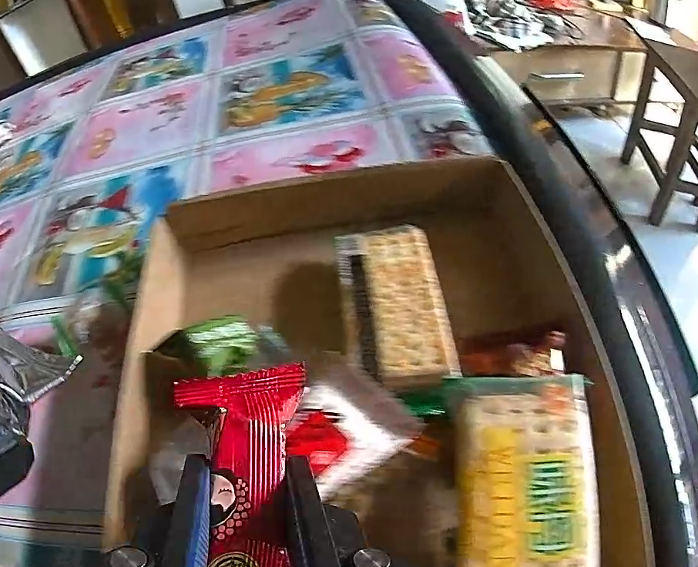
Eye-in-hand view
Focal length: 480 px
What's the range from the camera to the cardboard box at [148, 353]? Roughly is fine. The cardboard box at [148, 353] has a depth from the camera of 21 cm.
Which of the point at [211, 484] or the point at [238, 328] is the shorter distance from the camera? Between the point at [211, 484] and the point at [238, 328], the one more in the foreground is the point at [211, 484].
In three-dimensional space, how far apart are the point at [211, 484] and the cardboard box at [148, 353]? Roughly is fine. The direct distance between the point at [211, 484] and the cardboard box at [148, 353] works out to 13 cm.
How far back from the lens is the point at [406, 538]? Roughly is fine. From where the picture was taken, the point at [406, 538] is about 17 cm away.
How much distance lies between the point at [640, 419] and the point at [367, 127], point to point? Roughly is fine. The direct distance between the point at [640, 419] and the point at [367, 127] works out to 27 cm.
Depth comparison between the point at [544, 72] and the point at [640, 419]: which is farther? Comparing the point at [640, 419] and the point at [544, 72], the more distant object is the point at [544, 72].
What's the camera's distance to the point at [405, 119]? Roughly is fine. The picture puts the point at [405, 119] at a depth of 35 cm.
